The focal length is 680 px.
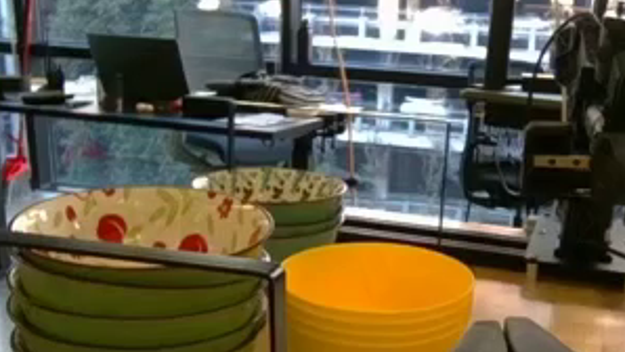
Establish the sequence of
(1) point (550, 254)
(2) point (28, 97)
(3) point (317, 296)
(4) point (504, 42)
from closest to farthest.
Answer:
(3) point (317, 296), (1) point (550, 254), (4) point (504, 42), (2) point (28, 97)

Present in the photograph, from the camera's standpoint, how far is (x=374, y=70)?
326.2 cm

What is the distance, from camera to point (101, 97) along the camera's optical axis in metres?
2.474

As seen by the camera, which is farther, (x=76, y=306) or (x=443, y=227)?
(x=443, y=227)

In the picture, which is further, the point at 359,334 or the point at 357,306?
the point at 357,306

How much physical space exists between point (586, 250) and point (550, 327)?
0.161m

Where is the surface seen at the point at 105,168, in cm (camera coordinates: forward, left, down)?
(371.2, 102.9, -2.6)

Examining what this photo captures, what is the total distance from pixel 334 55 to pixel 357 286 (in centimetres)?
295.4

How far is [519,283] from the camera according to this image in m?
0.695

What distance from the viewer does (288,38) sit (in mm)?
3399

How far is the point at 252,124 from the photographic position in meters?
2.130

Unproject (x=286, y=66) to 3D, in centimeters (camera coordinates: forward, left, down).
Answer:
(342.8, 10.9, -52.8)

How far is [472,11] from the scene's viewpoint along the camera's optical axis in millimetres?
3039

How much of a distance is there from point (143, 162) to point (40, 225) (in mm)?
3306

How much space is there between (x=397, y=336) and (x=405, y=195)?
2.943 m

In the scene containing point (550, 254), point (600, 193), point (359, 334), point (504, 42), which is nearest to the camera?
point (359, 334)

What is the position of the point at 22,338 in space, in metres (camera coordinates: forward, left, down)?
(0.334, 0.132, 0.076)

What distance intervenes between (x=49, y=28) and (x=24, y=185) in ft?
2.772

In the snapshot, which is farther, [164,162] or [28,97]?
[164,162]

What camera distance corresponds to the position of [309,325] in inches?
14.63

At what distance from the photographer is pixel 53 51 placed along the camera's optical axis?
377.8 cm

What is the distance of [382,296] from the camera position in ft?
1.473

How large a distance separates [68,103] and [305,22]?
1.311m
